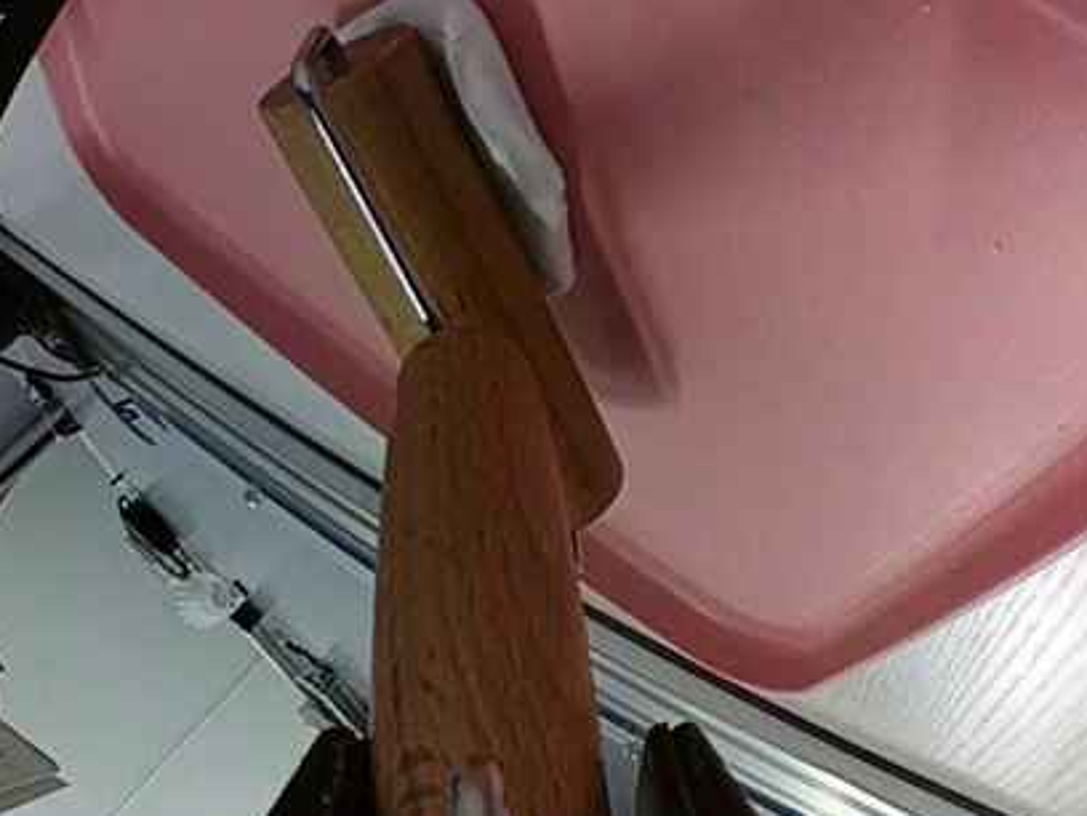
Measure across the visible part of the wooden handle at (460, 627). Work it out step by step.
Physical span ~ 2.3 cm
Edges: (376, 632), (581, 621)
Span in the image = sqrt((581 - 376)**2 + (632 - 621)**2) = 205 px
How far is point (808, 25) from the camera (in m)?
0.12
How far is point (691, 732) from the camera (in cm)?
8.8
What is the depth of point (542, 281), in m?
0.16
